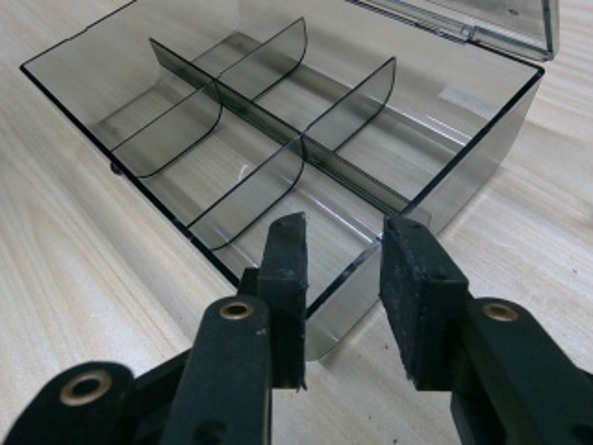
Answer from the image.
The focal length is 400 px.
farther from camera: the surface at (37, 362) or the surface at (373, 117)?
the surface at (373, 117)
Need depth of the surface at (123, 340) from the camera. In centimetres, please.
15.4 centimeters
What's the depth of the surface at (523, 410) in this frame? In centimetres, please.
4.9 centimeters
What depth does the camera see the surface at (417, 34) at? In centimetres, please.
15.8 centimeters
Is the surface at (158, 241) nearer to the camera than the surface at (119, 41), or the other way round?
the surface at (158, 241)
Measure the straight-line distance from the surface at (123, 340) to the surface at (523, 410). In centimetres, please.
14.3 centimeters
